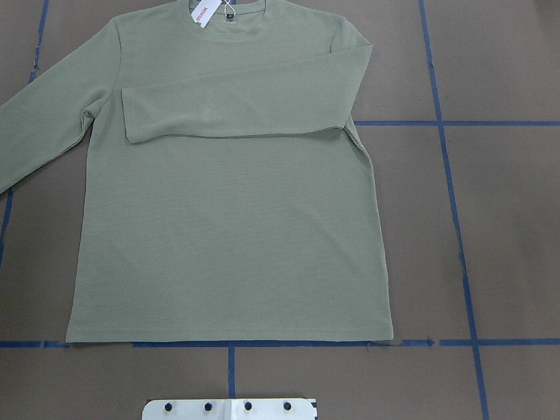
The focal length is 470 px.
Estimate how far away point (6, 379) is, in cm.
73.4
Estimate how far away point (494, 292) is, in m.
0.791
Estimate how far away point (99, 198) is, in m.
0.839
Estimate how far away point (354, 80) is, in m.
0.911
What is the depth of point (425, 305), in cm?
78.6
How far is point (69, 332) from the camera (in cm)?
75.2
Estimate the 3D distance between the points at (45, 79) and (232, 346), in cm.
62.4
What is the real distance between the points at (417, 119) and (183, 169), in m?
0.460
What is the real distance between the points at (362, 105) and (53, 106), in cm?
59.8
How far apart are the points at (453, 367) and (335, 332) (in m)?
0.195
